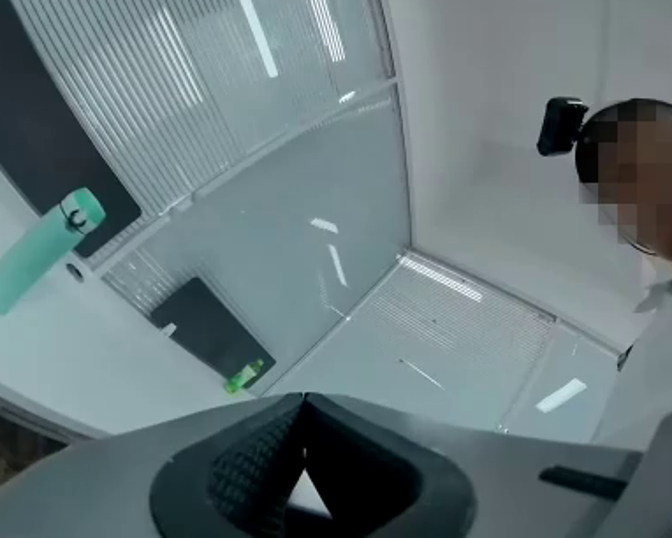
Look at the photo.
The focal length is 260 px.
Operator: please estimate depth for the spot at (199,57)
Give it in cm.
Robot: Around 62.6 cm.
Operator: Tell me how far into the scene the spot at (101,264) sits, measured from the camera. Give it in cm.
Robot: Approximately 64.9 cm.
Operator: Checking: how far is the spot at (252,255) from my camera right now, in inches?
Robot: Roughly 42.9 in.
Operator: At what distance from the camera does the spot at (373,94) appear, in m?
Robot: Its depth is about 1.202 m.
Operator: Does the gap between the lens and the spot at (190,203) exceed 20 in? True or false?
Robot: True
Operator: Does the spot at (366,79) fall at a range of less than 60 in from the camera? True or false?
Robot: True
